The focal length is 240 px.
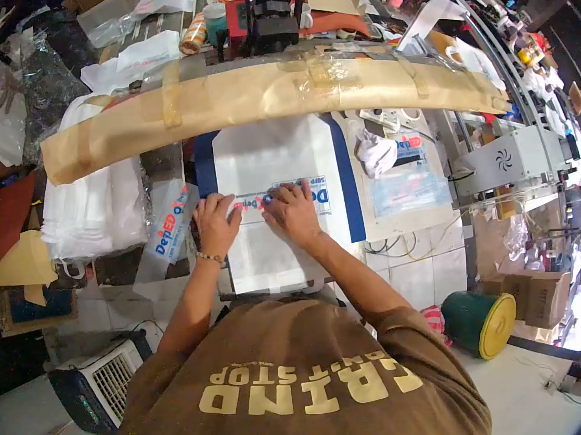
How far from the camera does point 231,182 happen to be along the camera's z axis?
0.557m

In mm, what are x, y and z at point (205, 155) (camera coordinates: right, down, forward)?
(-205, -150, 547)

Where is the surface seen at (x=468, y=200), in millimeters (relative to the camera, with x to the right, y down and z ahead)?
(771, -72, 839)

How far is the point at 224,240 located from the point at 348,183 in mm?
322

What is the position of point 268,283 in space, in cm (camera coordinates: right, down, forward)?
(-5.0, 15.3, 55.0)

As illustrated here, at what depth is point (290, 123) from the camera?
58.1 centimetres

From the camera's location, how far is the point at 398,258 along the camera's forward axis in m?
1.353

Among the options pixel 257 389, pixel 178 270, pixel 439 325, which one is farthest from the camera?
pixel 439 325

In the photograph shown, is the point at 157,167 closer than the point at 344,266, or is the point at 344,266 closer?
the point at 344,266

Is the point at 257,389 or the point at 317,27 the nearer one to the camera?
the point at 257,389

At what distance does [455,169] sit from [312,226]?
72.9cm

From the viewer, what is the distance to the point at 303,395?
208mm

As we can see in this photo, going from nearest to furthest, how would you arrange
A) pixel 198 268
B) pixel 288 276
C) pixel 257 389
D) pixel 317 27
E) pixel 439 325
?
pixel 257 389
pixel 198 268
pixel 288 276
pixel 317 27
pixel 439 325

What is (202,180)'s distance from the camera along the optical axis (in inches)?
21.92

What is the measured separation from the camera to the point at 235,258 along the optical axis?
0.542 metres

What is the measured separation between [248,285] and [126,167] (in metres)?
0.469

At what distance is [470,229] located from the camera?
1.463 metres

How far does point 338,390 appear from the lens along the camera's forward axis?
0.685 feet

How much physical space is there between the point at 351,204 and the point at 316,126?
20.9 centimetres

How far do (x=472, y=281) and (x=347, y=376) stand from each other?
6.009ft

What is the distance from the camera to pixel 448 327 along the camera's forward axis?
137.9 centimetres

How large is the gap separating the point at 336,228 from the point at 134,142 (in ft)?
1.629
